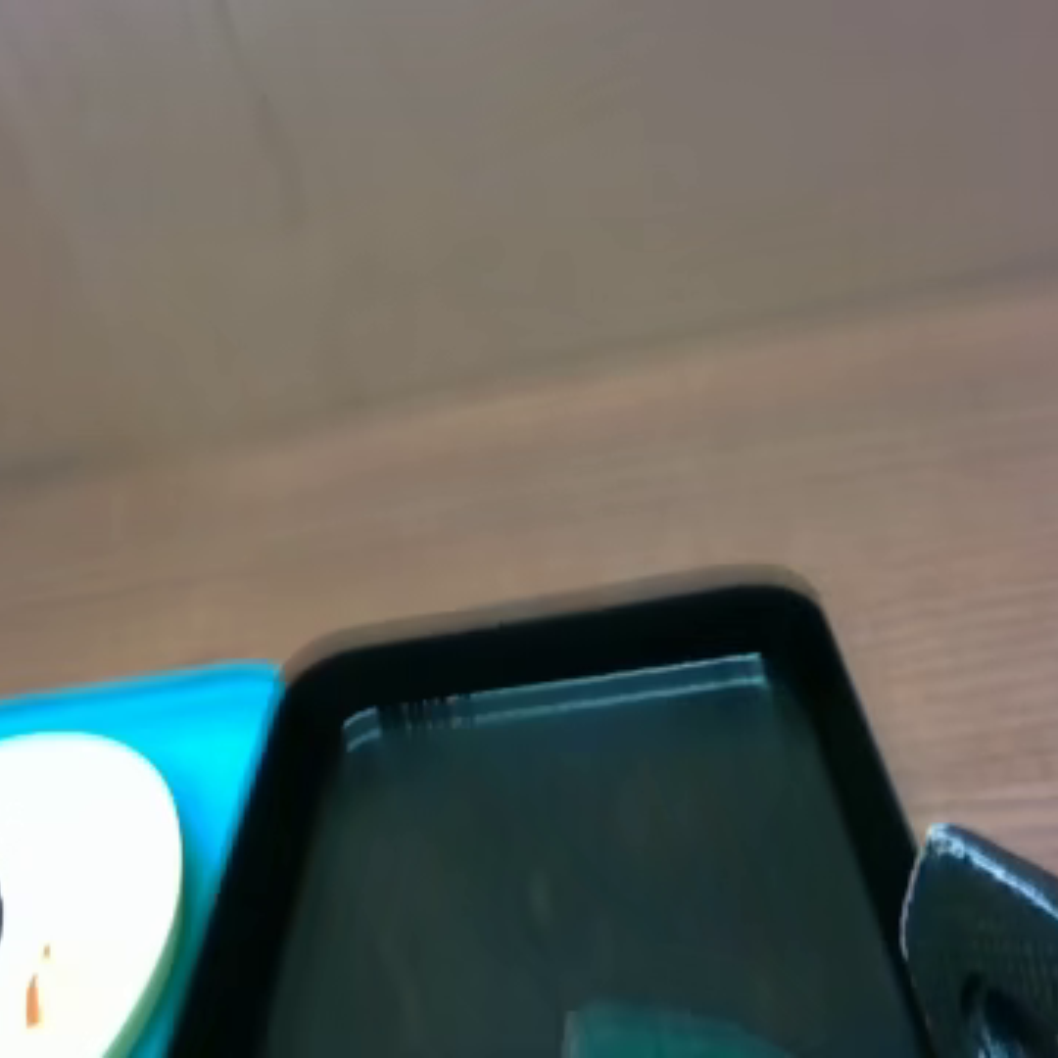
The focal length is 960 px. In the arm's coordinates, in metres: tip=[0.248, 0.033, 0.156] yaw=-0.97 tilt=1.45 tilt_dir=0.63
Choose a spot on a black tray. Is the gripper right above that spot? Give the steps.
Black tray: at (577, 833)
Going straight down, the gripper lands: below the image
Error right in the image ≈ -0.002 m
Error up in the image ≈ 0.144 m
Image right, in the arm's axes = (cos(yaw), sin(yaw)) = (cos(-0.97), sin(-0.97)) = (0.565, -0.825)
Image up, in the arm's axes = (-sin(yaw), cos(yaw)) = (0.825, 0.565)
Move = error right × image right + error up × image up = -0.002 × (0.565, -0.825) + 0.144 × (0.825, 0.565) = (0.118, 0.083) m
Goal = tip + move = (0.248, 0.033) + (0.118, 0.083) = (0.366, 0.116) m
Length of the move = √(0.118² + 0.083²) = 0.144 m
Lined up (within 0.02 m)? 0.144 ≥ 0.02, so no
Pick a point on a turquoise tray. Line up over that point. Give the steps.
Turquoise tray: at (192, 715)
Going straight down, the gripper lands: below the image
Error right in the image ≈ -0.160 m
Error up in the image ≈ 0.244 m
Image right, in the arm's axes = (cos(yaw), sin(yaw)) = (cos(-0.97), sin(-0.97)) = (0.565, -0.825)
Image up, in the arm's axes = (-sin(yaw), cos(yaw)) = (0.825, 0.565)
Move = error right × image right + error up × image up = -0.160 × (0.565, -0.825) + 0.244 × (0.825, 0.565) = (0.111, 0.270) m
Goal = tip + move = (0.248, 0.033) + (0.111, 0.270) = (0.359, 0.303) m
Length of the move = √(0.111² + 0.270²) = 0.292 m
Lined up before moving (within 0.02 m)? 0.292 ≥ 0.02, so no
